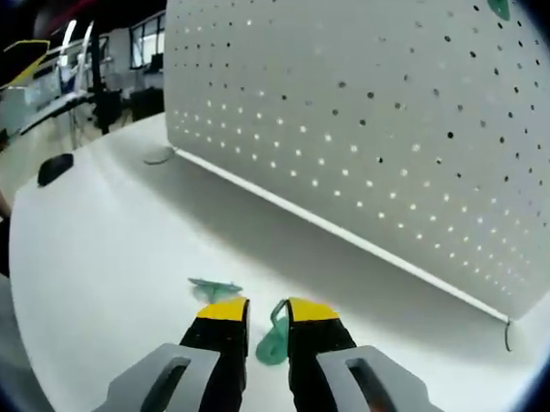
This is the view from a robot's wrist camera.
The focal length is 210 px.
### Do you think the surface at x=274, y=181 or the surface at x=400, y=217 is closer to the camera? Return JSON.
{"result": "surface at x=400, y=217"}

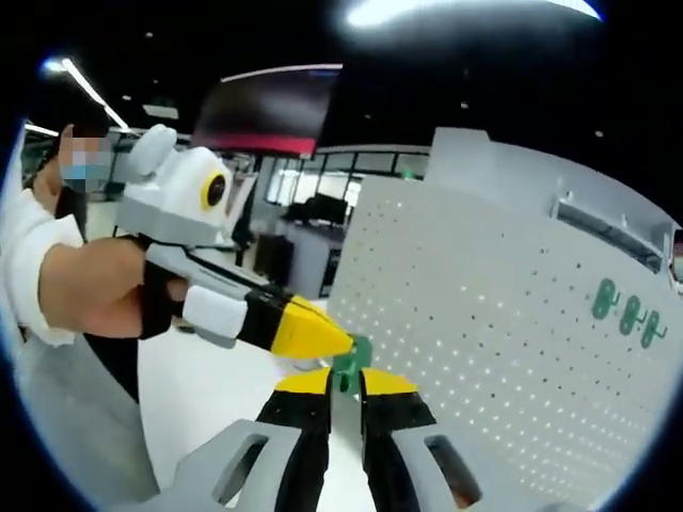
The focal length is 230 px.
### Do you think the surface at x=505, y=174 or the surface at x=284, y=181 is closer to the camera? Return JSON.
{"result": "surface at x=505, y=174"}

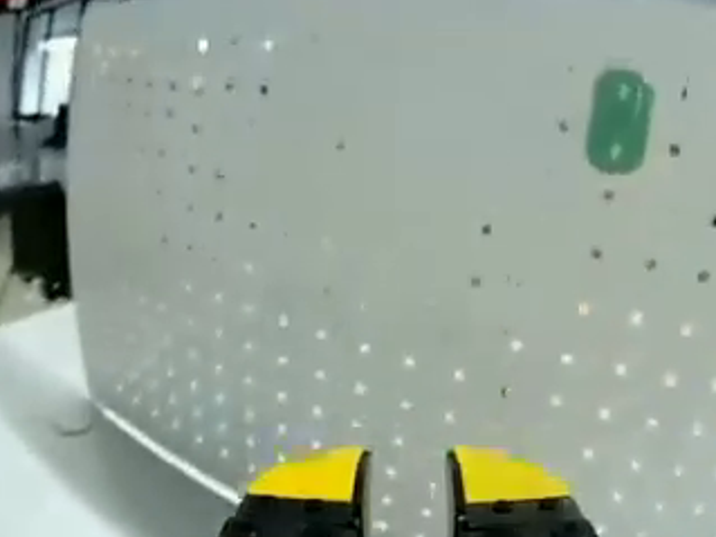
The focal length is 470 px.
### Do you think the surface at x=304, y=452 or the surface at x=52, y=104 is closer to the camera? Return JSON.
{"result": "surface at x=304, y=452"}

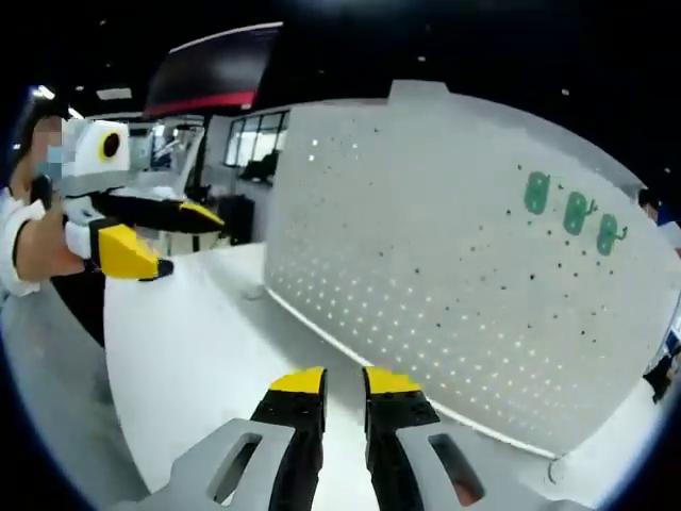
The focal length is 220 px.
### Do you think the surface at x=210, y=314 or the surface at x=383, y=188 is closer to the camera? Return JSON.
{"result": "surface at x=383, y=188"}

